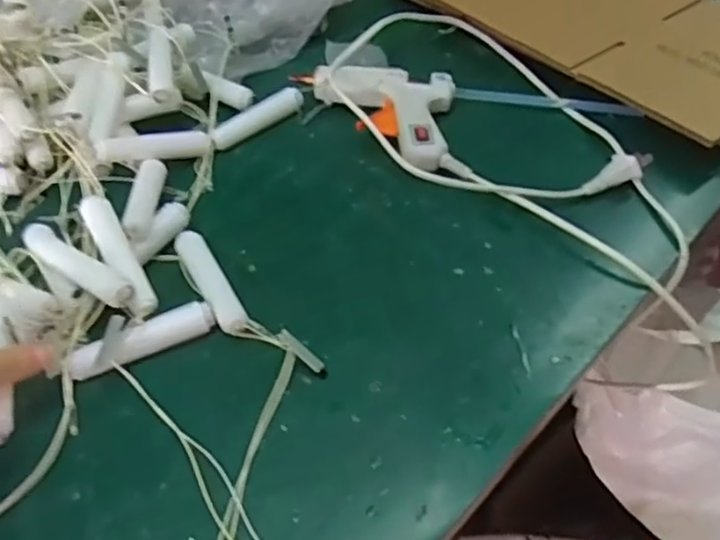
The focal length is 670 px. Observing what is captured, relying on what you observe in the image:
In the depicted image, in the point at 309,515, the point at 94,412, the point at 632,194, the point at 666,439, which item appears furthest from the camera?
the point at 666,439

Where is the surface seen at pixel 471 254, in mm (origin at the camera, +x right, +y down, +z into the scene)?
(78, -11, 471)

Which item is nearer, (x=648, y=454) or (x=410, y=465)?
(x=410, y=465)

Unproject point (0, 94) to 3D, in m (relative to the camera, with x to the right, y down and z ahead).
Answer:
(-0.273, -0.133, 0.508)

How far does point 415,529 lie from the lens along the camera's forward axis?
1.115 feet

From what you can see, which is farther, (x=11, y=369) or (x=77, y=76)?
(x=77, y=76)

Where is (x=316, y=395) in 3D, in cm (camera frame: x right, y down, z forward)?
(-2.6, 7.4, 39.6)

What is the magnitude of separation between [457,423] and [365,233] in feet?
0.535

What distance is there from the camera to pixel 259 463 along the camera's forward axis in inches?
14.43

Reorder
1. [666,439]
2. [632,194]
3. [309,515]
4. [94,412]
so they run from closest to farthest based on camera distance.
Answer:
[309,515] → [94,412] → [632,194] → [666,439]

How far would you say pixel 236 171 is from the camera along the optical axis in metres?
0.542

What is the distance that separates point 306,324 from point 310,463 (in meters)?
0.094

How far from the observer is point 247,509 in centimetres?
34.8

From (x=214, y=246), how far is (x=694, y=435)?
0.421m

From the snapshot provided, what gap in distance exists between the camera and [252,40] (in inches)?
24.92

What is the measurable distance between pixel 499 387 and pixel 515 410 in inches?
0.69

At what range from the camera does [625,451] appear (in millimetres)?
616

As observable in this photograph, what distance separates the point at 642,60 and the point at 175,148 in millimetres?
407

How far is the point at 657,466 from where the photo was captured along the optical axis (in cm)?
61.1

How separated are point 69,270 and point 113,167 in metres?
0.140

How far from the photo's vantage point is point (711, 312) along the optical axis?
23.55 inches

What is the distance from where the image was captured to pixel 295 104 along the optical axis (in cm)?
56.3

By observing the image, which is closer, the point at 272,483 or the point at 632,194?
the point at 272,483
